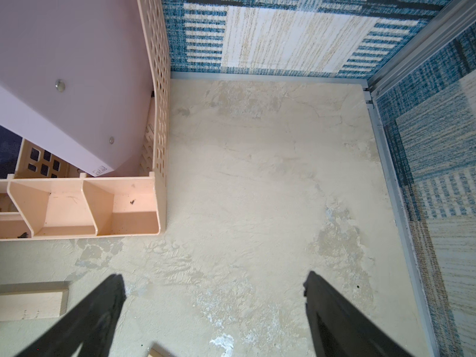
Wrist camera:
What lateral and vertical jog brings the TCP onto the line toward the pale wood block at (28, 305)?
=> left 25.0 cm / down 17.5 cm
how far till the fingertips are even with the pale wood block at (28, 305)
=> 10.3 cm
